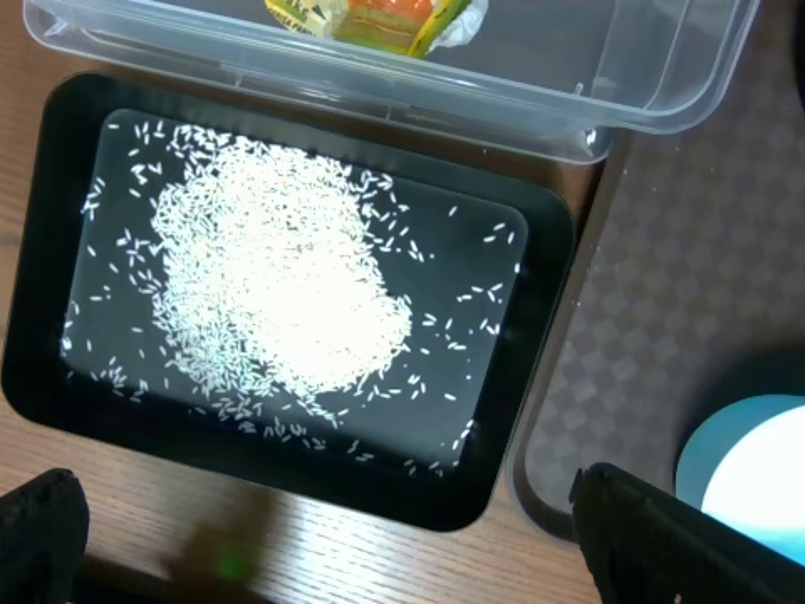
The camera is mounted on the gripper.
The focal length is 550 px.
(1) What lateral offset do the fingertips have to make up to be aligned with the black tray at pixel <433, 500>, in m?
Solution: 0.063m to the right
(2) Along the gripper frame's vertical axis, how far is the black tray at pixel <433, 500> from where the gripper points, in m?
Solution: 0.168m down
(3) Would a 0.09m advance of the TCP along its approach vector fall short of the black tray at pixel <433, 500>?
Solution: yes
